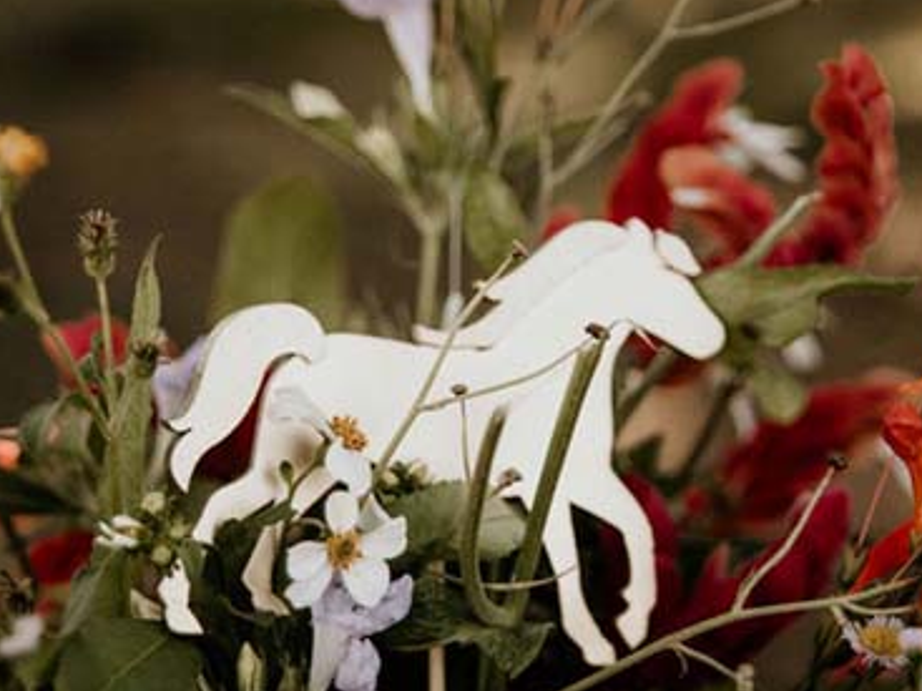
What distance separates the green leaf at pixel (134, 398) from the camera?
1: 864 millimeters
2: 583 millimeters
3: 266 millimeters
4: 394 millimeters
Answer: 2: 583 millimeters
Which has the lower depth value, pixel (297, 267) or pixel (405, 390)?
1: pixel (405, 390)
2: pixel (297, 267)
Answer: 1: pixel (405, 390)
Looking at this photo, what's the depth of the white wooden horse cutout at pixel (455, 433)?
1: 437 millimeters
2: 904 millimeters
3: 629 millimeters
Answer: 3: 629 millimeters
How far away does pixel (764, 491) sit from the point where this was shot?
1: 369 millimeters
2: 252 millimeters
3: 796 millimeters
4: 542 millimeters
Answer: 3: 796 millimeters
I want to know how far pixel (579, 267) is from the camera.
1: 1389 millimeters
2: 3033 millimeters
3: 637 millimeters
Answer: 3: 637 millimeters
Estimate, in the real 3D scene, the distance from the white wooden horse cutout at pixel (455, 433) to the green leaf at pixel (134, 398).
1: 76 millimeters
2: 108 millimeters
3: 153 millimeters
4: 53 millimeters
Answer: 1: 76 millimeters
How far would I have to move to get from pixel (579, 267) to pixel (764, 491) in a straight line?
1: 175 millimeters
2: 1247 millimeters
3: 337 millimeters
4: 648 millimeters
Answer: 1: 175 millimeters
